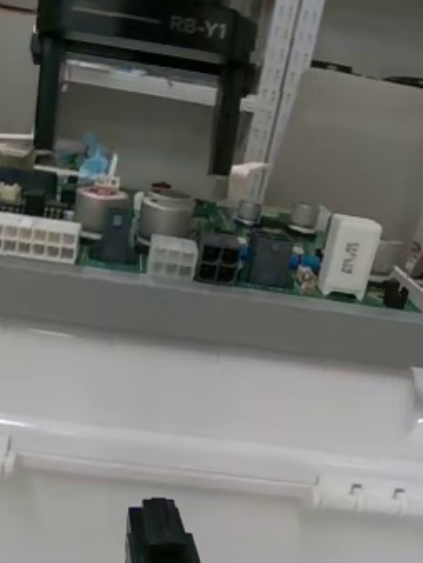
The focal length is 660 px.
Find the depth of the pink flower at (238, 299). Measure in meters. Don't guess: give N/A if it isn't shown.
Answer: N/A
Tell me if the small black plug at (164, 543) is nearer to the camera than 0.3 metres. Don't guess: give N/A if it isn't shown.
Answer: Yes
